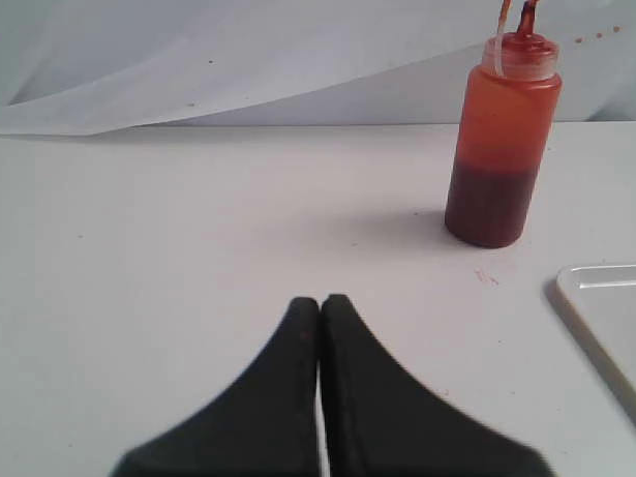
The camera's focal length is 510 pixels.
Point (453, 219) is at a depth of 47 centimetres.
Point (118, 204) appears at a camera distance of 52 centimetres.
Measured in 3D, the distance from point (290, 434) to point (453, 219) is 42 centimetres.
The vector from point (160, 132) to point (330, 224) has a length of 31 centimetres.
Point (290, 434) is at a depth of 7 centimetres.
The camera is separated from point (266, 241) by 47 centimetres.
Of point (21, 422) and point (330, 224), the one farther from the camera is point (330, 224).
